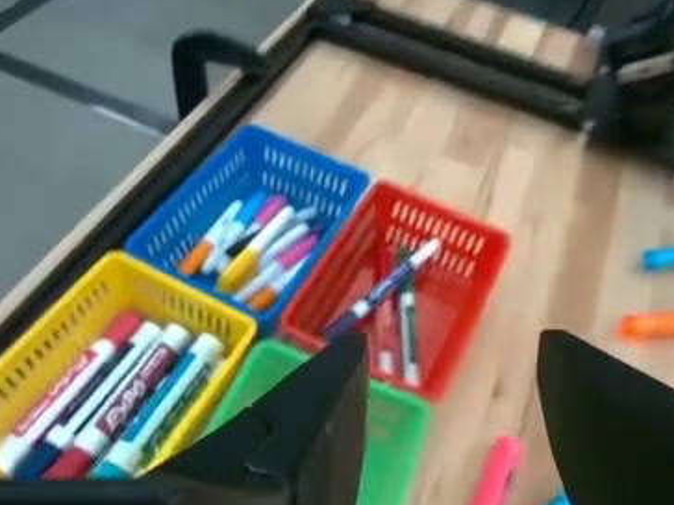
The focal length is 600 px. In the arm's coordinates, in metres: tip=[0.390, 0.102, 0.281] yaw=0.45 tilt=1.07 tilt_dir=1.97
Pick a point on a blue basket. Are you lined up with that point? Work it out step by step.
Blue basket: pixel (258, 161)
Where the gripper would land, going straight down: below the picture
Gap right in the picture ≈ -0.110 m
Gap up in the picture ≈ 0.327 m
Picture right, in the arm's axes = (cos(yaw), sin(yaw)) = (cos(0.45), sin(0.45)) = (0.900, 0.435)
Picture up, in the arm's axes = (-sin(yaw), cos(yaw)) = (-0.435, 0.900)
Move = gap right × picture right + gap up × picture up = -0.110 × (0.900, 0.435) + 0.327 × (-0.435, 0.900) = (-0.241, 0.246) m
Goal = tip + move = (0.390, 0.102) + (-0.241, 0.246) = (0.149, 0.348) m
Length of the move = √((-0.241)² + 0.246²) = 0.344 m
Lined up (within 0.02 m)? 0.344 ≥ 0.02, so no
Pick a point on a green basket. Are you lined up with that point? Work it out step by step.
Green basket: pixel (397, 411)
Where the gripper would land, going straight down: below the picture
Gap right in the picture ≈ 0.009 m
Gap up in the picture ≈ 0.111 m
Picture right, in the arm's axes = (cos(yaw), sin(yaw)) = (cos(0.45), sin(0.45)) = (0.900, 0.435)
Picture up, in the arm's axes = (-sin(yaw), cos(yaw)) = (-0.435, 0.900)
Move = gap right × picture right + gap up × picture up = 0.009 × (0.900, 0.435) + 0.111 × (-0.435, 0.900) = (-0.040, 0.104) m
Goal = tip + move = (0.390, 0.102) + (-0.040, 0.104) = (0.350, 0.206) m
Length of the move = √((-0.040)² + 0.104²) = 0.111 m
Lined up (within 0.02 m)? 0.111 ≥ 0.02, so no
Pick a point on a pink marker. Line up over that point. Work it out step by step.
Pink marker: pixel (487, 494)
Where the gripper would land, going straight down: below the picture
Gap right in the picture ≈ 0.069 m
Gap up in the picture ≈ 0.076 m
Picture right, in the arm's axes = (cos(yaw), sin(yaw)) = (cos(0.45), sin(0.45)) = (0.900, 0.435)
Picture up, in the arm's axes = (-sin(yaw), cos(yaw)) = (-0.435, 0.900)
Move = gap right × picture right + gap up × picture up = 0.069 × (0.900, 0.435) + 0.076 × (-0.435, 0.900) = (0.029, 0.098) m
Goal = tip + move = (0.390, 0.102) + (0.029, 0.098) = (0.419, 0.200) m
Length of the move = √(0.029² + 0.098²) = 0.102 m
Already lined up (within 0.02 m)? 0.102 ≥ 0.02, so no
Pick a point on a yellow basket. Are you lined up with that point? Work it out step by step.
Yellow basket: pixel (123, 285)
Where the gripper would land, going straight down: below the picture
Gap right in the picture ≈ -0.176 m
Gap up in the picture ≈ 0.189 m
Picture right, in the arm's axes = (cos(yaw), sin(yaw)) = (cos(0.45), sin(0.45)) = (0.900, 0.435)
Picture up, in the arm's axes = (-sin(yaw), cos(yaw)) = (-0.435, 0.900)
Move = gap right × picture right + gap up × picture up = -0.176 × (0.900, 0.435) + 0.189 × (-0.435, 0.900) = (-0.241, 0.094) m
Goal = tip + move = (0.390, 0.102) + (-0.241, 0.094) = (0.149, 0.196) m
Length of the move = √((-0.241)² + 0.094²) = 0.259 m
Lined up (within 0.02 m)? 0.259 ≥ 0.02, so no
